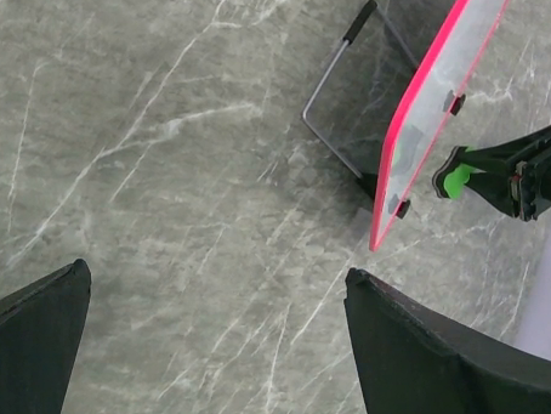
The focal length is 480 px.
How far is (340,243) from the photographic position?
529 mm

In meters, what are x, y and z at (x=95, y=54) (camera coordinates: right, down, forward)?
(-0.134, -0.114, 0.344)

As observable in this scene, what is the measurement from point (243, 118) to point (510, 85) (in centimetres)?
45.4

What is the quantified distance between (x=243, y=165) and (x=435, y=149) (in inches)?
11.26

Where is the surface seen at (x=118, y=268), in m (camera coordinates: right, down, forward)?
(-0.128, 0.050, 0.376)

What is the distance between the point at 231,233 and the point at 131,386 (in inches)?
6.32

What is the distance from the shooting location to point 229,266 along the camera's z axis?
443 mm

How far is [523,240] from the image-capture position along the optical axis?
785 millimetres

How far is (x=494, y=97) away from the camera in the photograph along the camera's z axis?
2.221ft

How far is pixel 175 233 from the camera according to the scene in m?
0.40

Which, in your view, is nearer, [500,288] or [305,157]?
[305,157]

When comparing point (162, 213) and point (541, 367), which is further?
point (162, 213)

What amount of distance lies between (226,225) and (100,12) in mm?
203

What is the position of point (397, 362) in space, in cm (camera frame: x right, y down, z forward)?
(2.6, 3.3, 10.3)

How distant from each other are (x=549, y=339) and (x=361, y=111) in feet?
1.94

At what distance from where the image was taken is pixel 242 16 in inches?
16.41

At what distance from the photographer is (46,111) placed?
32.8 centimetres

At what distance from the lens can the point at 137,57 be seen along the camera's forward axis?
36.4 centimetres

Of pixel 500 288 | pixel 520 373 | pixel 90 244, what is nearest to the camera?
pixel 520 373

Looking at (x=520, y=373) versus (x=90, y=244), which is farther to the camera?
(x=90, y=244)

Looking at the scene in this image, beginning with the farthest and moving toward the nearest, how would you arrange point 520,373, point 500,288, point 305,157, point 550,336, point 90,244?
point 550,336 > point 500,288 > point 305,157 > point 90,244 > point 520,373

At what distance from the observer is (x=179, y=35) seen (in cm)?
38.3

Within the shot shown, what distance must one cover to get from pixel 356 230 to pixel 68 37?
0.35 m
